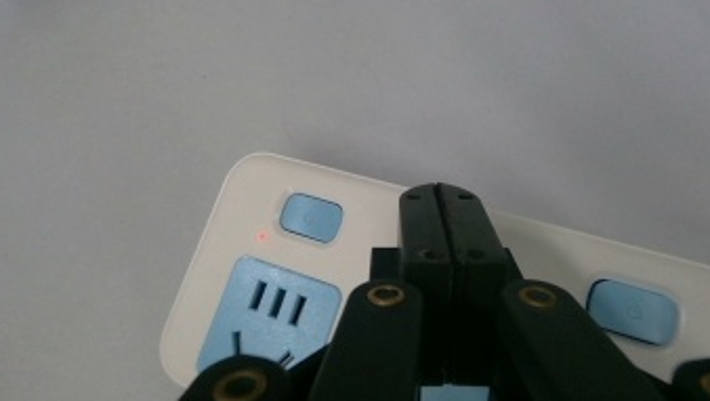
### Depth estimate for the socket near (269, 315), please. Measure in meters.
0.126 meters

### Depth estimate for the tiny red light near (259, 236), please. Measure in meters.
0.134 meters

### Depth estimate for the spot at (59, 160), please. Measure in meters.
0.205 meters

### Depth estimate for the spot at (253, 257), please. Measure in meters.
0.132 meters

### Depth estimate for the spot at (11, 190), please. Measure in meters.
0.209 meters

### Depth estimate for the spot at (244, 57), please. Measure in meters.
0.189 meters

